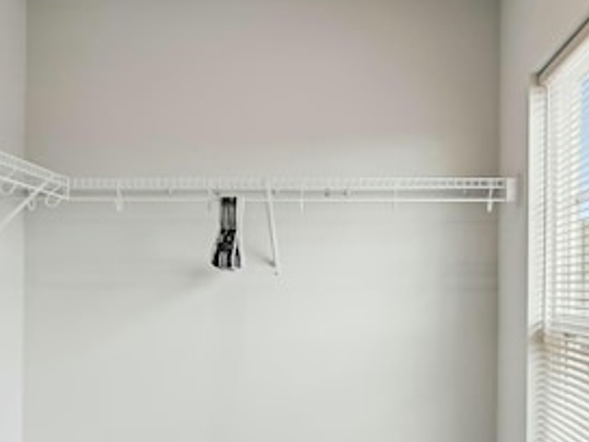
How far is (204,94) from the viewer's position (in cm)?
289

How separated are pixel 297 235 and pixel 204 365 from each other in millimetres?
650

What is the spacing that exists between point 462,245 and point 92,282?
1508 mm

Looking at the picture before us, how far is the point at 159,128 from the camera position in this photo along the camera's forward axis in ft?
9.50

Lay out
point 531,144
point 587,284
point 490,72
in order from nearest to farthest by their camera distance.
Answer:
point 587,284 → point 531,144 → point 490,72

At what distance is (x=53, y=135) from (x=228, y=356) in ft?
3.84

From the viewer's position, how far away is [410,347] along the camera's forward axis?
8.91ft

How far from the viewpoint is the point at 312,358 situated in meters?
2.75

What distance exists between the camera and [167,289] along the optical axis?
2832 mm

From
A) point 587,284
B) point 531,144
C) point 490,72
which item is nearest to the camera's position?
point 587,284

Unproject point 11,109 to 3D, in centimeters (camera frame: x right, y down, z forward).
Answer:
(-113, -44, 285)

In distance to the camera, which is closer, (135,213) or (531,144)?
(531,144)

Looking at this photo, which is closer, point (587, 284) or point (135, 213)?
point (587, 284)

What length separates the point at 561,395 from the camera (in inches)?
79.4

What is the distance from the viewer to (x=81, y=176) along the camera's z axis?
291cm

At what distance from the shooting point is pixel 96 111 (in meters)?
2.93

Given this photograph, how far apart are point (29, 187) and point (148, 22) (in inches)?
34.4

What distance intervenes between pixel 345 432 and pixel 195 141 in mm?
1322

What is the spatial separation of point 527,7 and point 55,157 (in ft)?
6.26

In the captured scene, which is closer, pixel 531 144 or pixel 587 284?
pixel 587 284

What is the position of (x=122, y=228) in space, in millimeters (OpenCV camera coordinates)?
(-702, 39, 2865)

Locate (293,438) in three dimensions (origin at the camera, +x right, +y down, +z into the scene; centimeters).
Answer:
(0, 88, 273)

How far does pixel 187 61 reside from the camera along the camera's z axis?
115 inches
